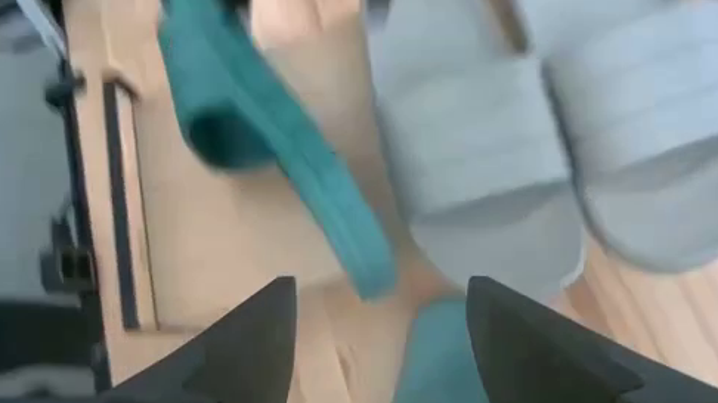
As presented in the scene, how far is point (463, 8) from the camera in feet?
1.078

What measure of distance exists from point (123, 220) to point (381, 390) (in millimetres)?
265

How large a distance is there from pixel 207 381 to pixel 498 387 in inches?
2.22

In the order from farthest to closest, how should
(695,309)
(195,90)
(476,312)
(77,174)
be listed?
1. (77,174)
2. (695,309)
3. (195,90)
4. (476,312)

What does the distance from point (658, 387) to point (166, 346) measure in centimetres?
50.9

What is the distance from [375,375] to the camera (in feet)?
1.439

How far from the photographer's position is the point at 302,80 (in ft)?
1.222

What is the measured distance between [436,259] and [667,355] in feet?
0.809

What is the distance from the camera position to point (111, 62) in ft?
2.051

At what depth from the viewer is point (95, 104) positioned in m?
0.612

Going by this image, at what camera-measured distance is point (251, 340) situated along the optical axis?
73 millimetres

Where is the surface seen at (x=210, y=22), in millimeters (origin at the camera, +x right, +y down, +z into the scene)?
(-80, -96, 257)

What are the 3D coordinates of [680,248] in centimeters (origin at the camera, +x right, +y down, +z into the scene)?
(17.4, 2.6, 26.3)

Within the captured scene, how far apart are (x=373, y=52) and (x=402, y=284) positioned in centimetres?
22.1

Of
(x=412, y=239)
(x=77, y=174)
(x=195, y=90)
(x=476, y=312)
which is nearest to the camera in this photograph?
(x=476, y=312)

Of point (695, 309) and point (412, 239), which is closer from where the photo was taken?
point (412, 239)

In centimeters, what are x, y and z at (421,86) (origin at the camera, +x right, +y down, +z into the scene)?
(3.6, -6.7, 28.2)

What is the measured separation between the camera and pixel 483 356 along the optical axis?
97 millimetres

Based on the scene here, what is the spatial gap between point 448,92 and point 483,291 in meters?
0.197

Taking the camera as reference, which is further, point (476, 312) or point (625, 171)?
point (625, 171)

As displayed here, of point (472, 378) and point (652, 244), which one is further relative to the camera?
point (472, 378)

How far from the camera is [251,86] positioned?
10.05 inches

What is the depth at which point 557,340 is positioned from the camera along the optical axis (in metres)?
0.074
